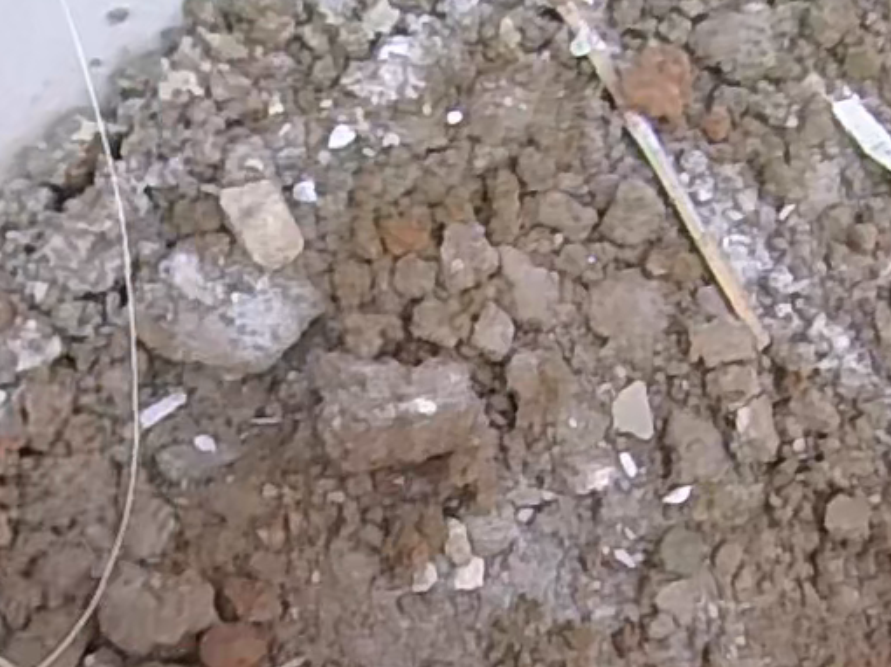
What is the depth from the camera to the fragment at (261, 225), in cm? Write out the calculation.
Edge pixels: (242, 184), (283, 267)
Physical size across the line of sight ≈ 4.6 cm
Apparent size = √((283 - 242)² + (267 - 184)²) = 93 px
Focal length ≈ 1060 px
Depth = focal length × physical size / apparent size = 1060 × 4.6 / 93 = 52.4 cm
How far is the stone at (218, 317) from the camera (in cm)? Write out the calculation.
Edge pixels: (138, 308), (322, 308)
Physical size across the line of sight ≈ 9.5 cm
Apparent size = 322 - 138 = 184 px
Depth = focal length × physical size / apparent size = 1060 × 9.5 / 184 = 54.7 cm
